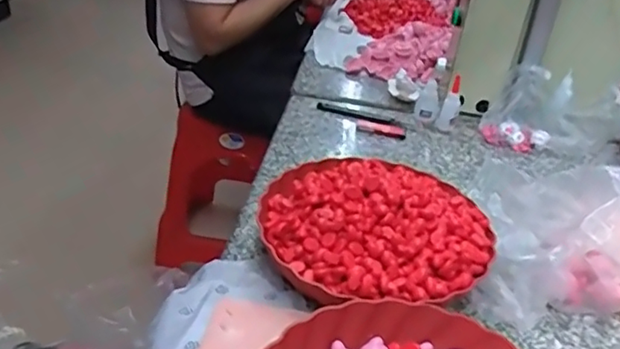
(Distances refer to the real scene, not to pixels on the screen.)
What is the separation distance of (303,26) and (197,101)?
0.955 ft

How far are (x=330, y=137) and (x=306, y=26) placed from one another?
538 mm

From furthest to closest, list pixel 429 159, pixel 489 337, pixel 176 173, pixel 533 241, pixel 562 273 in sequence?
pixel 176 173, pixel 429 159, pixel 533 241, pixel 562 273, pixel 489 337

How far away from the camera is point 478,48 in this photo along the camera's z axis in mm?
884

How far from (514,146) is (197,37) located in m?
0.65

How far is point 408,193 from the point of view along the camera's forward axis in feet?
1.95

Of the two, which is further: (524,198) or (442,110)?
(442,110)

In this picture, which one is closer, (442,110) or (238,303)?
(238,303)

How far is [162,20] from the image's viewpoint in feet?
4.03

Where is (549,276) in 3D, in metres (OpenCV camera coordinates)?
(0.221, 0.094, 0.535)

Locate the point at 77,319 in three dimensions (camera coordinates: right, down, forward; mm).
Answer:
(-494, 308, 1231)

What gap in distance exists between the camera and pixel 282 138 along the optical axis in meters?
0.82

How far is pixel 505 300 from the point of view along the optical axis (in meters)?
0.55

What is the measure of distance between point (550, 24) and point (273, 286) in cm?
59.6

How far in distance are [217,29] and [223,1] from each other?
0.199ft

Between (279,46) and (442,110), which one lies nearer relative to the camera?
(442,110)

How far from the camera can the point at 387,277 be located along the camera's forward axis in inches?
20.52

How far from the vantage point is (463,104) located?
2.979 feet

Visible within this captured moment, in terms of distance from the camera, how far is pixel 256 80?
133.4cm

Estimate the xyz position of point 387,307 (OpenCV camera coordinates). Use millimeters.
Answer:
(68, 116, 504)

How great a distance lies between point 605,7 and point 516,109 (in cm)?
21.4

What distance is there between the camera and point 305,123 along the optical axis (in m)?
0.87

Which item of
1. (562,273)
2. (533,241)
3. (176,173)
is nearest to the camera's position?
(562,273)
